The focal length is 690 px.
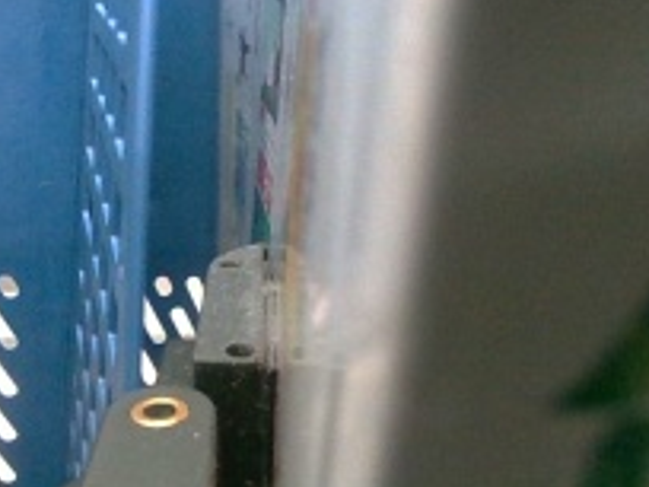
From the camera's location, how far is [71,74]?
0.186 meters

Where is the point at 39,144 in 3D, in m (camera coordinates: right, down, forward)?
(-0.082, -0.028, 0.191)

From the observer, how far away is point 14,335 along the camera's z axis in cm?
21.4

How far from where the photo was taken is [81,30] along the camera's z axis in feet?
0.599

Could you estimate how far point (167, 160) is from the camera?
206 mm

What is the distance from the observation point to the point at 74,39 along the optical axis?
0.183 metres

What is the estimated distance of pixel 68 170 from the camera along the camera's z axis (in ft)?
0.647

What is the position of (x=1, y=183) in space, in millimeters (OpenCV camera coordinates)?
(-93, -18, 191)

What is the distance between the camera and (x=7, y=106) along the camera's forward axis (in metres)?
0.183

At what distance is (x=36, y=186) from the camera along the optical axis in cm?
19.6

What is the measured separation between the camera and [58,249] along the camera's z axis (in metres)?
0.207
